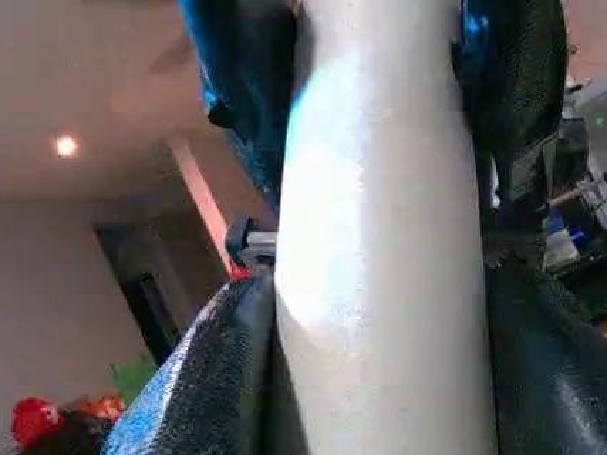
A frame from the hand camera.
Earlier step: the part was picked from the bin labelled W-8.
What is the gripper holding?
It is holding a smooth, pale cylindrical object.
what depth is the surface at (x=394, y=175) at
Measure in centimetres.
approx. 9.1 cm
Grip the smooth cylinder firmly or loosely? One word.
Firmly
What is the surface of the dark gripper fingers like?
They look textured and speckled, with shiny highlights.
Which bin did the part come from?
The part came from bin W-8.
